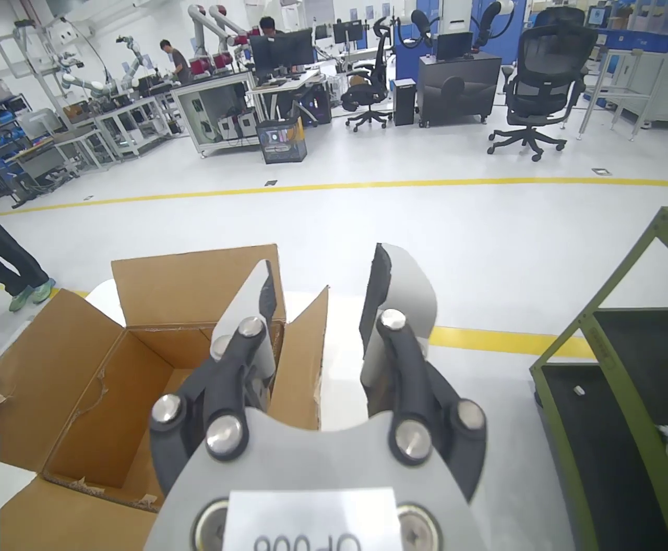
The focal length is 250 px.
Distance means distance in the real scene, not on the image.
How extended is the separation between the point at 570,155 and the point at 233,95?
386.3 centimetres

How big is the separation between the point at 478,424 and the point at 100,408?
0.530 meters

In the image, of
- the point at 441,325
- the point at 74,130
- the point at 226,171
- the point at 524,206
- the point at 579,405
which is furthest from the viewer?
the point at 74,130

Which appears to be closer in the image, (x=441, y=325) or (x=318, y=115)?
(x=441, y=325)

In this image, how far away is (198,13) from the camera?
266.7cm

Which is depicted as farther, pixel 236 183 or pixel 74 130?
pixel 74 130

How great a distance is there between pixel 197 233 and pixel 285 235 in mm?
792

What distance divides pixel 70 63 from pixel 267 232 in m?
5.151

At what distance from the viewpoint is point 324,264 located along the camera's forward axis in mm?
1596

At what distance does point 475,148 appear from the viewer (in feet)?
8.004

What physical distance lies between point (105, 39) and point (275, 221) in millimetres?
5929

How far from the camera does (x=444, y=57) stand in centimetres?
265.2

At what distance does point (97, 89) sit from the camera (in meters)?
3.592

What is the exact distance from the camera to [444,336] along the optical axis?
1.099 metres

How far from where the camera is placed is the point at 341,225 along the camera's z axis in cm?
186.6

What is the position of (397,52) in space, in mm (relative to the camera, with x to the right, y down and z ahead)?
(955, -2776, 3064)

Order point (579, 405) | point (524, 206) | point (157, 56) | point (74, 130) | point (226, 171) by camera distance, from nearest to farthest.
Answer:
1. point (579, 405)
2. point (524, 206)
3. point (226, 171)
4. point (74, 130)
5. point (157, 56)

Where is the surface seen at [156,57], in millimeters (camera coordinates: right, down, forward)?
(-3230, -4066, 4497)

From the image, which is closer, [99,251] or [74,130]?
[99,251]

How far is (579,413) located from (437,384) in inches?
43.08

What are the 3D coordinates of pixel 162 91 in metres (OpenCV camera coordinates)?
(-2.768, -3.011, 4.077)

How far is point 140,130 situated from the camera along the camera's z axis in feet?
13.351

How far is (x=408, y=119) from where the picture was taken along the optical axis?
3117 mm
